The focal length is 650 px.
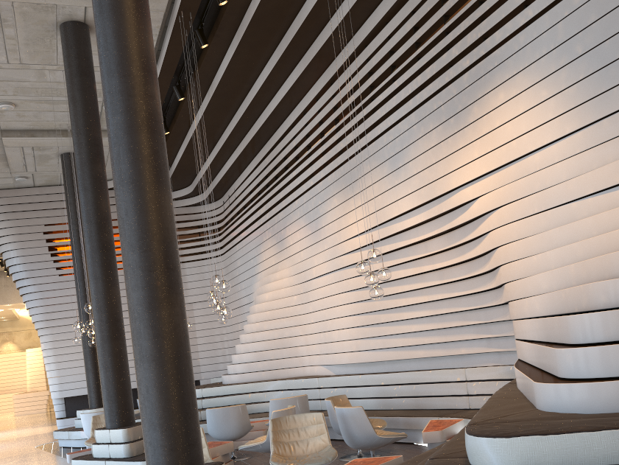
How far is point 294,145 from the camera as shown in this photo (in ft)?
37.6

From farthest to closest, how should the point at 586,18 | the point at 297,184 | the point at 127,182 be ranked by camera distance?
1. the point at 297,184
2. the point at 586,18
3. the point at 127,182

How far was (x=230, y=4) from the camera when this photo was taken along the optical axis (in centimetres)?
888

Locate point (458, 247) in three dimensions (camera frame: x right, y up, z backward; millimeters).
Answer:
(1690, -171, -7381)

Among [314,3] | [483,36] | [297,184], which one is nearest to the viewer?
[483,36]

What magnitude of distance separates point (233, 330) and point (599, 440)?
13.4 m

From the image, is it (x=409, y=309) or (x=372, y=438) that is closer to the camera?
(x=372, y=438)

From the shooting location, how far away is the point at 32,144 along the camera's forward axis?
13065 millimetres

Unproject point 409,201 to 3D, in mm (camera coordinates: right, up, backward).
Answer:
(1183, 356, -7782)

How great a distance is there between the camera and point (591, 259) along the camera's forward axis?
14.6 feet

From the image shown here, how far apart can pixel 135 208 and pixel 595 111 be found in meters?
3.52

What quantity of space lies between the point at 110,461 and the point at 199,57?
20.4 feet

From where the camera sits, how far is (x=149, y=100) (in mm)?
4442

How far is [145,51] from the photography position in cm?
451

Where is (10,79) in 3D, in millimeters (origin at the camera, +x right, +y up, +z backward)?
(-4665, 2359, -10558)

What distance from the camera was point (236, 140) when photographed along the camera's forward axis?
13.1 meters

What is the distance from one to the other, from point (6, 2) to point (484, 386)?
24.5ft

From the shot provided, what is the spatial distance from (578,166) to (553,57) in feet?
3.08

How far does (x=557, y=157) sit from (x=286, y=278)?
6818mm

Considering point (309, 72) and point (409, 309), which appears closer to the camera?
point (409, 309)

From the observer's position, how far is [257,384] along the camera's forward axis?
11131 millimetres

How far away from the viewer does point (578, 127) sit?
5.32 m
